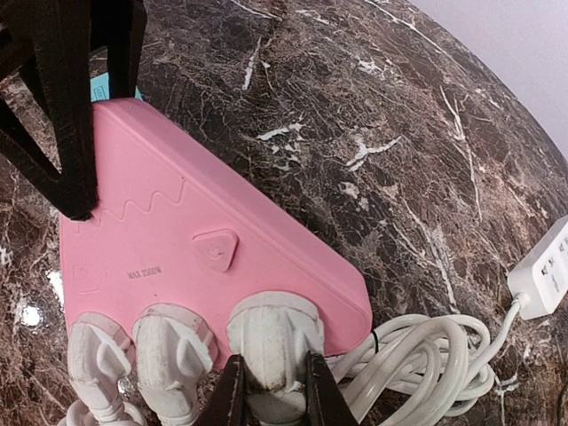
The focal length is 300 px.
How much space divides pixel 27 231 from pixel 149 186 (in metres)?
0.161

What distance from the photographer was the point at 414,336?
0.385 feet

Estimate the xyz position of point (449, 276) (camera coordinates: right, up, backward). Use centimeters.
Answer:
(13.4, -4.8, -20.6)

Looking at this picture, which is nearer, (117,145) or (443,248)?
(117,145)

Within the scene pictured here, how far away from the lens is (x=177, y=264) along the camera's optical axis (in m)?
0.099

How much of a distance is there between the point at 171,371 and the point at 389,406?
150mm

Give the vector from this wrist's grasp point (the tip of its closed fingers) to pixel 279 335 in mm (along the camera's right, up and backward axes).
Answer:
(1, 17, 10)

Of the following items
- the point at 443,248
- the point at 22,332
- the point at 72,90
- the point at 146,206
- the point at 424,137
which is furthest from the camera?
the point at 424,137

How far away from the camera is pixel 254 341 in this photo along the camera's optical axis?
83 millimetres

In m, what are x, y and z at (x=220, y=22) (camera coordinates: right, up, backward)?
(-0.061, 0.210, -0.286)

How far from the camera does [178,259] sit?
9.9 cm

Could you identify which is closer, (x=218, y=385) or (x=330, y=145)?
(x=218, y=385)

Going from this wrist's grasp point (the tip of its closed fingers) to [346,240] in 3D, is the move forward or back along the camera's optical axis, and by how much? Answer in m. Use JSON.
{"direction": "forward", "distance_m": 0.112}

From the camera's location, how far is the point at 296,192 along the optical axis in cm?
21.4

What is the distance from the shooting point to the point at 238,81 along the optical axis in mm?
250

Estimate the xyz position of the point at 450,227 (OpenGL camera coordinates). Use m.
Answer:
(0.144, -0.012, -0.223)

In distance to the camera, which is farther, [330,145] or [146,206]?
[330,145]

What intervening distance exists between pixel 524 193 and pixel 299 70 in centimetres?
27.9

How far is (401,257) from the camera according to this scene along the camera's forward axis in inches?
8.11

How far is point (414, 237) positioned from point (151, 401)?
0.202 metres

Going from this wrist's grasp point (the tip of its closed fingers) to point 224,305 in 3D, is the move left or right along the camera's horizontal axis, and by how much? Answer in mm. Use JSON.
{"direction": "left", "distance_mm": 19}

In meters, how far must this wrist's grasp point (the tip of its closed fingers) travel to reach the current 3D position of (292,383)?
0.015

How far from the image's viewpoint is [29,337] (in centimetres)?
14.3

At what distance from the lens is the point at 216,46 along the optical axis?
26.6 centimetres

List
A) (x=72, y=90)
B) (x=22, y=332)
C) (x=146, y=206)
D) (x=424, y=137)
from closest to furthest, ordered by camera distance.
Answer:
(x=72, y=90), (x=146, y=206), (x=22, y=332), (x=424, y=137)

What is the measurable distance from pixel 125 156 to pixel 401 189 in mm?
205

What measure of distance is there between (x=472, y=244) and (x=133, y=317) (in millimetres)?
252
